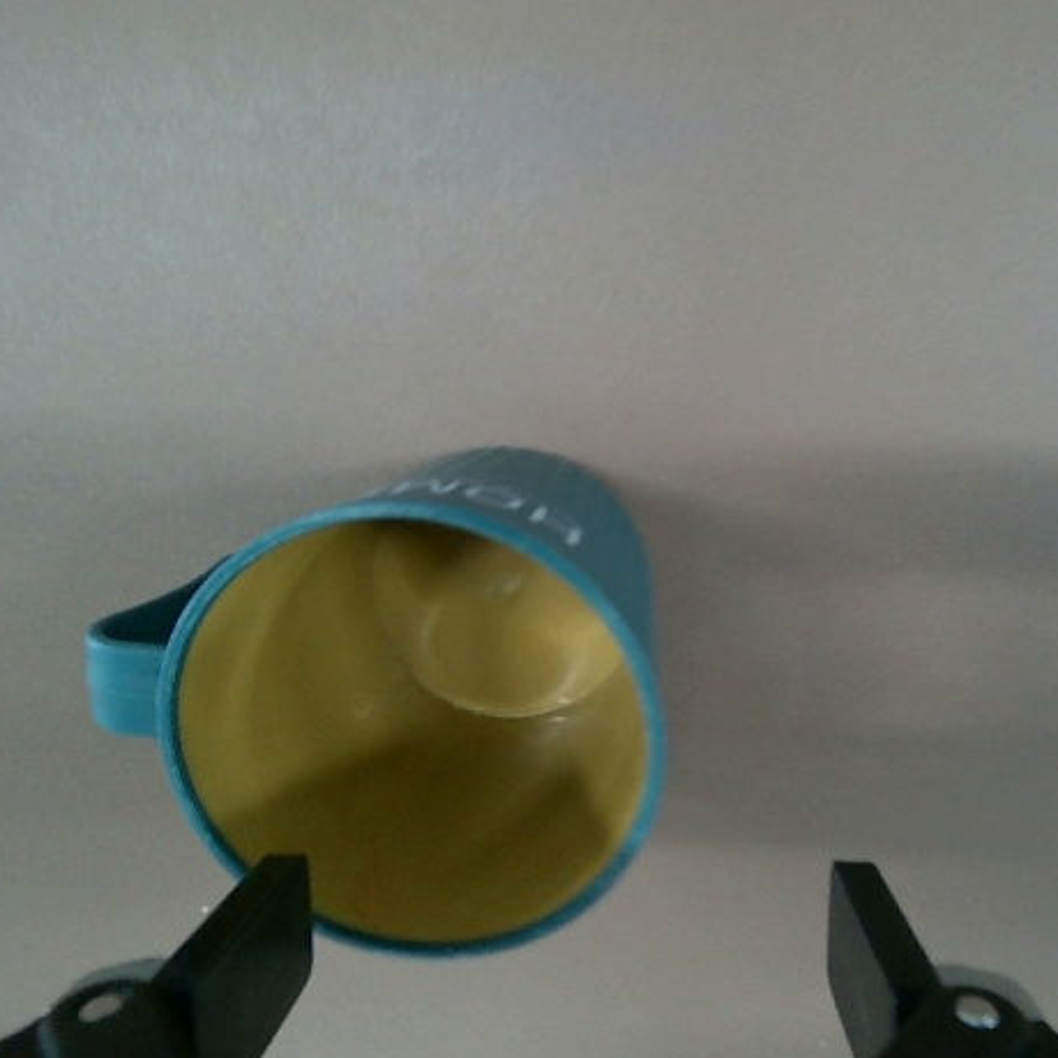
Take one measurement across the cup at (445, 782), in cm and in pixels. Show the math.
Real size ≈ 8.5 cm
Opposite edges: (311, 514), (523, 939)
Size in pixels = √((523 - 311)² + (939 - 514)²) = 475 px
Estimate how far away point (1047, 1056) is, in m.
0.10
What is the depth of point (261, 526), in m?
0.24
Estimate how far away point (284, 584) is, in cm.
18.8
